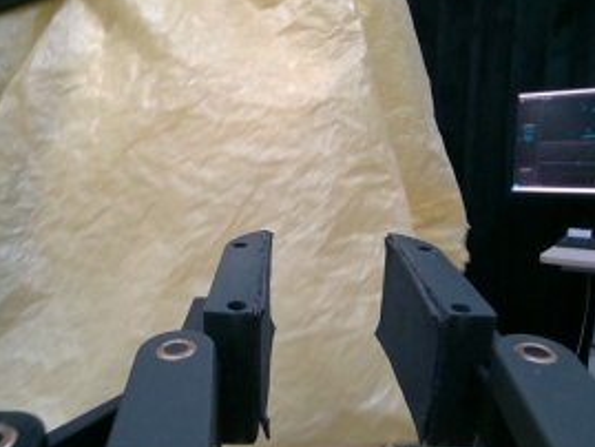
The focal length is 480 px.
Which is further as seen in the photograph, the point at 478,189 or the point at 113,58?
the point at 478,189

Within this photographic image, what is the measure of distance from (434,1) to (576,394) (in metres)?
2.38

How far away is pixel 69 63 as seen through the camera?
0.20 m

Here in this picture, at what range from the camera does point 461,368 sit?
0.08 meters

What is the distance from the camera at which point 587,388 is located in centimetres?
6.3

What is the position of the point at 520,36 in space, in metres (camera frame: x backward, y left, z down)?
(-1.928, -0.877, -0.733)

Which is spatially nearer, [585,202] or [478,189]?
[585,202]

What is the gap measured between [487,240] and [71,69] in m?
2.05

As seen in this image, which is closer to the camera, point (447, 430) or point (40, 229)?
point (447, 430)

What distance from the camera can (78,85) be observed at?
0.654 feet

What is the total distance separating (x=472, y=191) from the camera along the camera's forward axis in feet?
6.79

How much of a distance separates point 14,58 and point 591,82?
2.02m

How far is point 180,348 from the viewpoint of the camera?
70mm

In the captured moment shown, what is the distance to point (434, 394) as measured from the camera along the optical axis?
0.08 m

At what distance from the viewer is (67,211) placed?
0.600 ft

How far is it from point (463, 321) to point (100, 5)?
0.21 m

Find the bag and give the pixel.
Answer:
[184, 186]

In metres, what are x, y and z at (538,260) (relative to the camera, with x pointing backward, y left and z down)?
(-1.915, -0.955, 0.146)
